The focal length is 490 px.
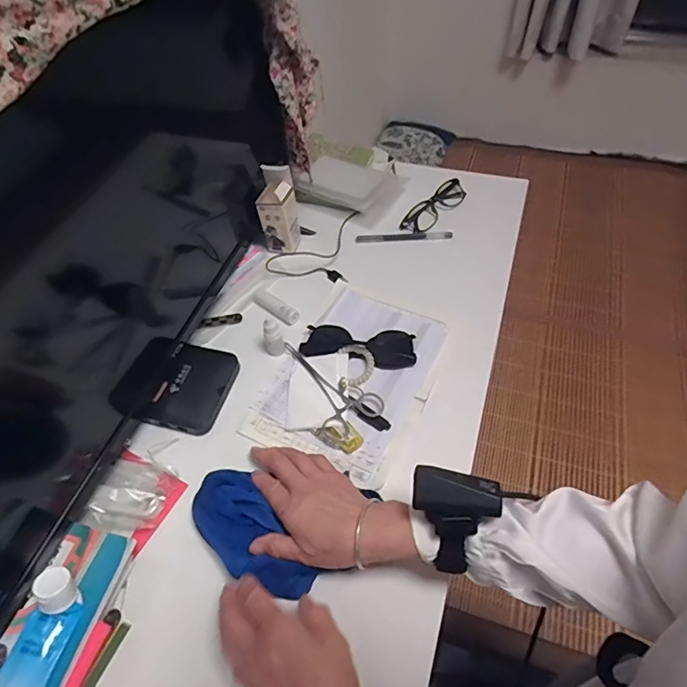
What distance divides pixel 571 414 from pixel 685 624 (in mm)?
809

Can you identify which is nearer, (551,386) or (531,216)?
(551,386)

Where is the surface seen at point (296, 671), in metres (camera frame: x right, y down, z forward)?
(-0.032, 0.224, 0.332)

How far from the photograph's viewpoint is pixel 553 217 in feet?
4.267

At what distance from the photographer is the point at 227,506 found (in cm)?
46.7

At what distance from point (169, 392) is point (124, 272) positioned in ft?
0.756

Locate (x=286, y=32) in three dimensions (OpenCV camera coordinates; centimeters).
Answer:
(-6.7, -36.2, 56.6)

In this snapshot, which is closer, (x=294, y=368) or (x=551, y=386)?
(x=294, y=368)

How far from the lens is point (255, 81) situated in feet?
2.105

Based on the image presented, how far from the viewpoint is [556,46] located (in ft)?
3.798

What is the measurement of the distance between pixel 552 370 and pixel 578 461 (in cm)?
20.8

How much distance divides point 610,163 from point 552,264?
0.680 meters

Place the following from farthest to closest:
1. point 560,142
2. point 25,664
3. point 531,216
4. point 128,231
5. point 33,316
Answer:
1. point 560,142
2. point 531,216
3. point 128,231
4. point 33,316
5. point 25,664

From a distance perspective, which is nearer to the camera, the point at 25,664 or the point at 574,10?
the point at 25,664

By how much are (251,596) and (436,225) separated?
0.552 metres

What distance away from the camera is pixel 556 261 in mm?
1216

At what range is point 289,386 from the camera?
57.8cm

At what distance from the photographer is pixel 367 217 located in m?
0.739

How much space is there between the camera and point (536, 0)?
3.404ft

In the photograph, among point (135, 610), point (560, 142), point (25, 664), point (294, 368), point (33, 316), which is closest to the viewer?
point (25, 664)

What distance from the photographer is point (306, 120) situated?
67.9 cm

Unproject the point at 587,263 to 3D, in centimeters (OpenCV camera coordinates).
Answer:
(60.6, -19.9, 121.1)

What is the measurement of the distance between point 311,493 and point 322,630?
0.375ft
